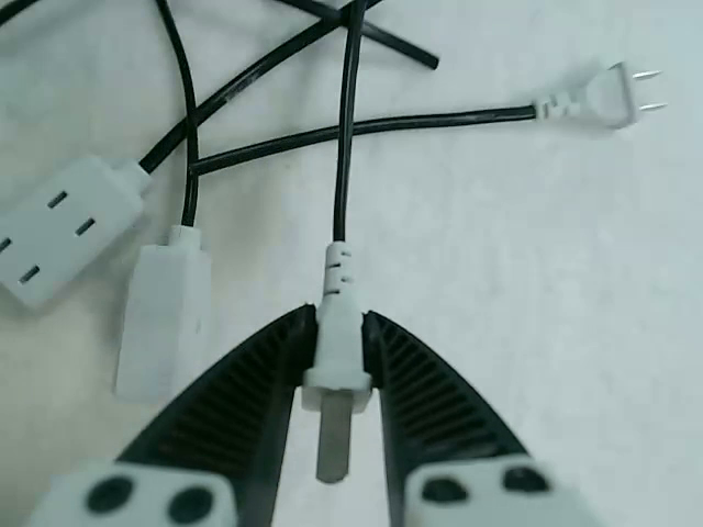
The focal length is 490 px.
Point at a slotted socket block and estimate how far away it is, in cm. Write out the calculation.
Position in the image: (60, 226)
Edge pixels: (37, 188), (98, 255)
Apparent span = √((98 - 37)² + (255 - 188)²) = 91 px
True span ≈ 2.7 cm
Depth = focal length × true span / apparent span = 490 × 2.7 / 91 = 14.5 cm
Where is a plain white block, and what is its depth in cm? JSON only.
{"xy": [162, 318], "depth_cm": 14.8}
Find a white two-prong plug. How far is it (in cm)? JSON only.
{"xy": [335, 369], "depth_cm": 11.7}
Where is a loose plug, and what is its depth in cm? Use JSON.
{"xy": [598, 102], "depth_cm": 19.7}
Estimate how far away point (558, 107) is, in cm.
19.5
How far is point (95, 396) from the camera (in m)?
0.170
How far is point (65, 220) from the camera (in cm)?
15.2
